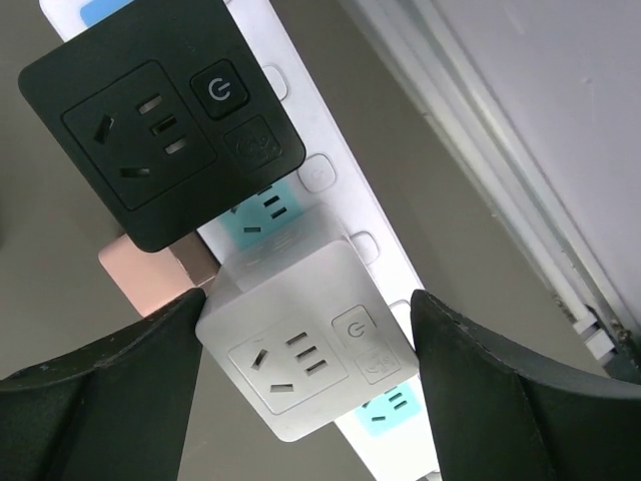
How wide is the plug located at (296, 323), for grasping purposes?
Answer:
The span of the plug located at (296, 323) from edge to edge is 5.5 centimeters.
